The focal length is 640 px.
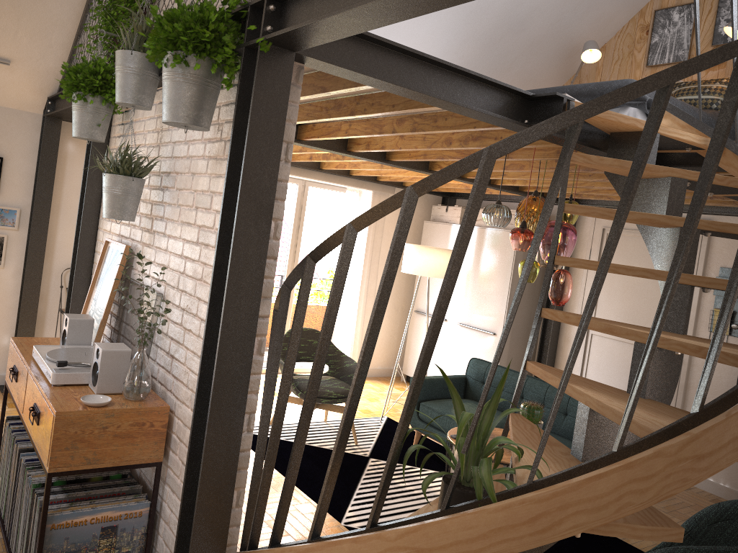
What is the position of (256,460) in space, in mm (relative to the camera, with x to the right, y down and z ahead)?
(-454, 850, 2569)

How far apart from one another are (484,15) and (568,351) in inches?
137

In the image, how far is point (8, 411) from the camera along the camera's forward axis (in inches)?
195

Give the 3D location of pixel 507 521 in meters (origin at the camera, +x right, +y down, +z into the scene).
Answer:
(0.37, 0.73, 1.70)

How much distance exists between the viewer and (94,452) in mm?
2444

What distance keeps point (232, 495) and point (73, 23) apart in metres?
4.08

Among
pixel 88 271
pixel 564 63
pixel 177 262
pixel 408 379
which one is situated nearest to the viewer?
pixel 177 262

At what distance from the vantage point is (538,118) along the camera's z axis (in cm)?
291

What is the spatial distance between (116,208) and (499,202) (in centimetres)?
239

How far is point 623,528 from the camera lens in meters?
1.70

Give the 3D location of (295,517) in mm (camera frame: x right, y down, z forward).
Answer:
(-444, 1626, 3872)

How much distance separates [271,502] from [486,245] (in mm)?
3866

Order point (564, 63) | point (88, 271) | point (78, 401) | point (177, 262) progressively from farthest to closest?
1. point (564, 63)
2. point (88, 271)
3. point (177, 262)
4. point (78, 401)

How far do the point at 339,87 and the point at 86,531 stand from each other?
2075 mm

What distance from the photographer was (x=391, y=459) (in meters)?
1.89

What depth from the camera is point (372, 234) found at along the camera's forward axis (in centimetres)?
760

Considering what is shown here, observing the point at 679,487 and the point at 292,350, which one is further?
the point at 292,350

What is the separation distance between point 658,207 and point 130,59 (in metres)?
2.45

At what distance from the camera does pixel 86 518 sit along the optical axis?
97.2 inches

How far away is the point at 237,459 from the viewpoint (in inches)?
86.8

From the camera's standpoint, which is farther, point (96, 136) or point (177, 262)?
point (96, 136)

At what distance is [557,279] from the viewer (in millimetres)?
4001

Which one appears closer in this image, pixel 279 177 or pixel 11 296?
pixel 279 177
